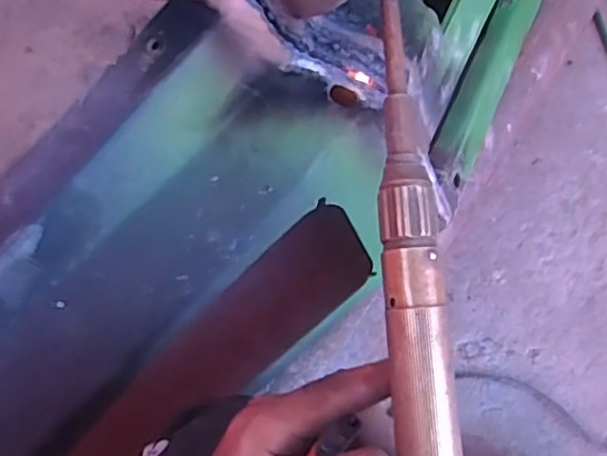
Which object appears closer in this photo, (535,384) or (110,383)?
(110,383)

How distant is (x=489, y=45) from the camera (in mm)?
577

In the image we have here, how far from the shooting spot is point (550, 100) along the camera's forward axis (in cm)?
89.1

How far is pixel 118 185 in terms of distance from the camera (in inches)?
16.66

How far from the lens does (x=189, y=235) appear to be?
43.7 centimetres

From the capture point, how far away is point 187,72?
39.9cm

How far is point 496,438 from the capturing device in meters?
0.754

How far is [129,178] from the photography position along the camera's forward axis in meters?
0.425

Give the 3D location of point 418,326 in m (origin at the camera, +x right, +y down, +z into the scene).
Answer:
(0.048, 0.041, 0.255)

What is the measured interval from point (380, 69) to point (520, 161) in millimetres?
511

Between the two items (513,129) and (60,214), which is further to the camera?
(513,129)

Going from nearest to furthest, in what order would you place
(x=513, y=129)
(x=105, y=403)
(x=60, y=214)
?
(x=60, y=214) < (x=105, y=403) < (x=513, y=129)

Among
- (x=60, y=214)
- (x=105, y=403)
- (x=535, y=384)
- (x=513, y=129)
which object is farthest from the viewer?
(x=535, y=384)

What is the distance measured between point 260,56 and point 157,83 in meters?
0.068

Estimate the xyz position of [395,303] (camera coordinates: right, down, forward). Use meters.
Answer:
(0.039, 0.031, 0.259)

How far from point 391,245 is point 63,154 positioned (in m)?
0.237

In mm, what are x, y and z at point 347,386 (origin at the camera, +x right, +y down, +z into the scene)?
(20, 70, 280)

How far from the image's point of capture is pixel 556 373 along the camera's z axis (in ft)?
2.537

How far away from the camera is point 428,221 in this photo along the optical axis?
0.260m

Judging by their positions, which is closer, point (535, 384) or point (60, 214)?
point (60, 214)

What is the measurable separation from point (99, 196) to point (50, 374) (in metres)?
0.124

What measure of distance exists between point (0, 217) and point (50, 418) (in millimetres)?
141

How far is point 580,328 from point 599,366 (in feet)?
0.175
